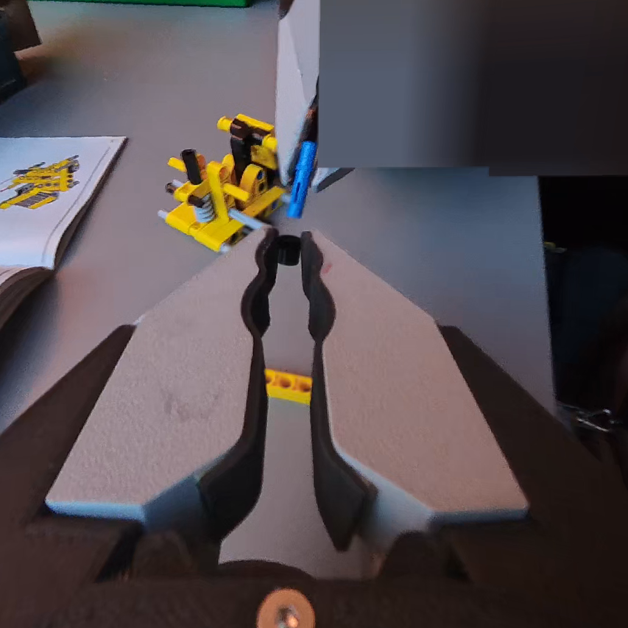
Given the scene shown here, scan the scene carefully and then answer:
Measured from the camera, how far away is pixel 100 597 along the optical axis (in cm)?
5.3

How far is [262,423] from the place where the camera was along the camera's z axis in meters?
0.090

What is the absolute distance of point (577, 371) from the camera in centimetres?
35.8

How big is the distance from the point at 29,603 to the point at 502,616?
51 mm

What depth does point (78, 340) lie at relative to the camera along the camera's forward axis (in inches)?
8.57

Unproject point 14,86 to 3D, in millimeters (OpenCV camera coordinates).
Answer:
(-230, -176, 354)

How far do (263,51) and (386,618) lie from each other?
416 millimetres

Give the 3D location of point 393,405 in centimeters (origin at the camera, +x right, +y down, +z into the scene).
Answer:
(1.3, 1.4, 8.1)

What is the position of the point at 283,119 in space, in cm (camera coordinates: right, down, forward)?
(-1.1, -6.5, 15.8)

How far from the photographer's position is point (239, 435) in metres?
0.075

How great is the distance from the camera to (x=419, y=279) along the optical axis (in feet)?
0.766

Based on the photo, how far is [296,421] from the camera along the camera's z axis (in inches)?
7.58

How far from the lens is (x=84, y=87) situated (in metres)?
0.360

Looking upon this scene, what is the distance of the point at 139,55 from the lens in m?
0.389
